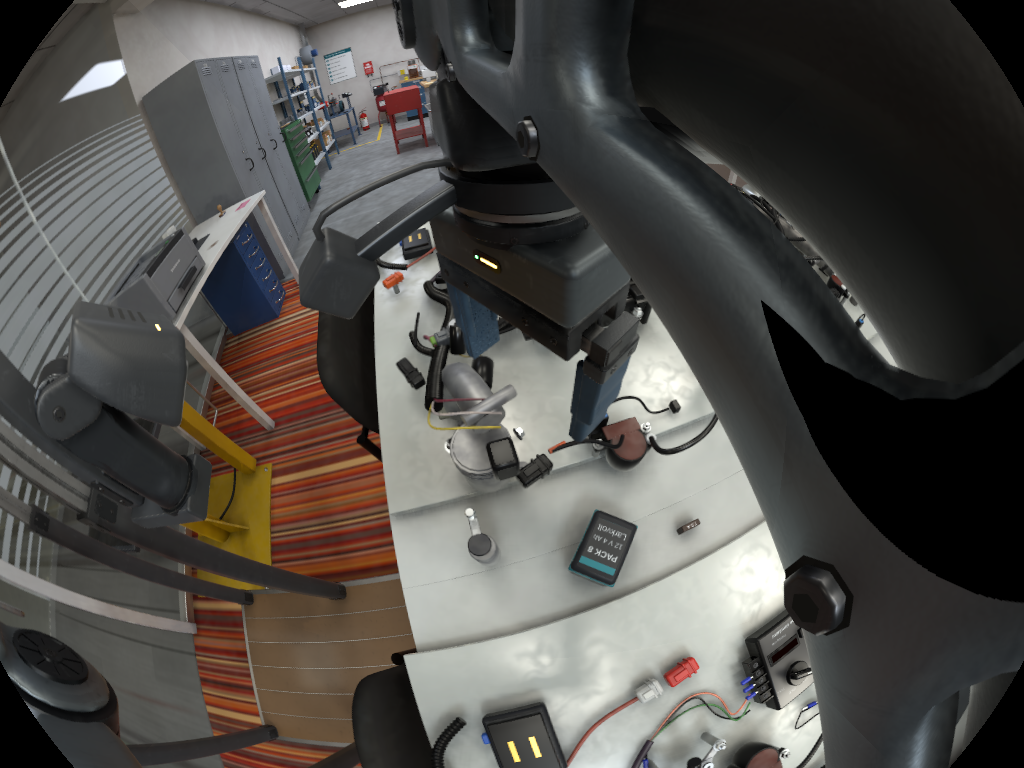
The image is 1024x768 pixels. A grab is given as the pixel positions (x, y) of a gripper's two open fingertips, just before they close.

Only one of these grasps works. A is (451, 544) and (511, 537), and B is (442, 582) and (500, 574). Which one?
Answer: A

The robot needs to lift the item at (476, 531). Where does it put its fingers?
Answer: [[460, 537], [501, 534]]

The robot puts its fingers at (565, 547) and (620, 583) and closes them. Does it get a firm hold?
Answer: Yes

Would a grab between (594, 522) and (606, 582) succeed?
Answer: No

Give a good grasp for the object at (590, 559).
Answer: [[571, 538], [628, 562]]

